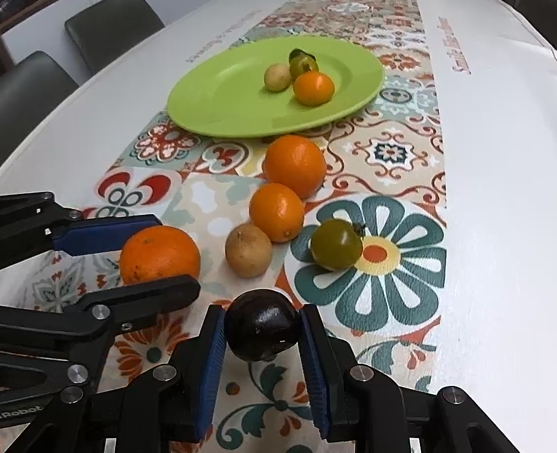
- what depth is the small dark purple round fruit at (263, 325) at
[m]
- 0.107m
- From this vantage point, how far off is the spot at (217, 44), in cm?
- 44.9cm
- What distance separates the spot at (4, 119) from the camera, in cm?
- 57.9cm
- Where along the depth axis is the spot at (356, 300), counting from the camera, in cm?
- 15.9cm
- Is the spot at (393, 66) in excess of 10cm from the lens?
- yes
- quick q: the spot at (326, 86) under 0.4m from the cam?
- yes
